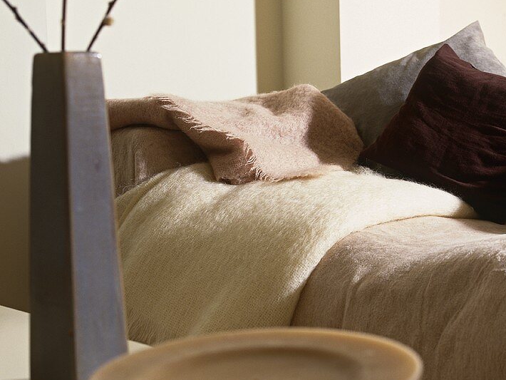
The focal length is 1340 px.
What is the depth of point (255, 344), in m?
1.641
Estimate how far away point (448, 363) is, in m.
2.236
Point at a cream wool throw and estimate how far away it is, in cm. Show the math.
Position in the image: (246, 242)
Edge pixels: (123, 279), (452, 194)
Apparent size = √((452 - 123)² + (279 - 194)²) = 340 px
Actual size ≈ 68.6 cm
Distance from the camera = focal length × actual size / apparent size = 1340 × 68.6 / 340 = 270.4 cm
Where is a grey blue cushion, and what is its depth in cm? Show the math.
Position in the image: (400, 80)
Edge pixels: (343, 112), (484, 43)
Apparent size = √((484 - 343)² + (112 - 43)²) = 157 px
Actual size ≈ 39.5 cm
Distance from the camera = focal length × actual size / apparent size = 1340 × 39.5 / 157 = 337.1 cm
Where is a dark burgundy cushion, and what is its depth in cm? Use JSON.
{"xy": [470, 132], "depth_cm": 305.7}
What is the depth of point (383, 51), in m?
4.195
